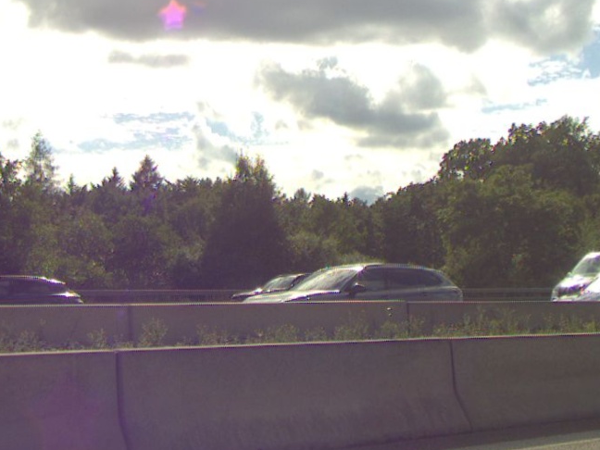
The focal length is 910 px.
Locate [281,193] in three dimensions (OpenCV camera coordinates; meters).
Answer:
(-1.03, -1.54, 46.05)

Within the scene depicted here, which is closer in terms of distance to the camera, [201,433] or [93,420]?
[93,420]

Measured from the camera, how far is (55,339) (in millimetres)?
7132

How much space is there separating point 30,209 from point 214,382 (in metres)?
29.0

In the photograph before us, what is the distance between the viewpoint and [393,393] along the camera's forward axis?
8201mm

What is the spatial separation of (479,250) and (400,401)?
153 ft

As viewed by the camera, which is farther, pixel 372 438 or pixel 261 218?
pixel 261 218

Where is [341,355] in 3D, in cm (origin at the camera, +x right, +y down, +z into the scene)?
(33, 106, 786)

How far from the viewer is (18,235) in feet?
112

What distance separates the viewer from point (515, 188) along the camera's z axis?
58.8 metres

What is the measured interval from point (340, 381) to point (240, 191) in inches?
1457

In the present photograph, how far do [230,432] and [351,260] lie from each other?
40399 mm

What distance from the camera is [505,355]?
30.4ft

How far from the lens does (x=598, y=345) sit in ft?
33.6

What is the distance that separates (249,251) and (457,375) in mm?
35035

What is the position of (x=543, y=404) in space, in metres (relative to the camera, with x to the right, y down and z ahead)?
(2.28, 1.67, 9.29)

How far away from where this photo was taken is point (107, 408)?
630 centimetres

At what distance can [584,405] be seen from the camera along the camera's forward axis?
31.9 ft

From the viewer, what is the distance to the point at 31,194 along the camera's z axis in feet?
111

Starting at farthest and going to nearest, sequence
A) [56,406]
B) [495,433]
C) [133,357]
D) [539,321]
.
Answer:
[539,321], [495,433], [133,357], [56,406]

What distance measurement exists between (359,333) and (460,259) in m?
46.1

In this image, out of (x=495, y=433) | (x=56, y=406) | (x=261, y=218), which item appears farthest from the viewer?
(x=261, y=218)

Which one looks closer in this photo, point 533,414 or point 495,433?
point 495,433
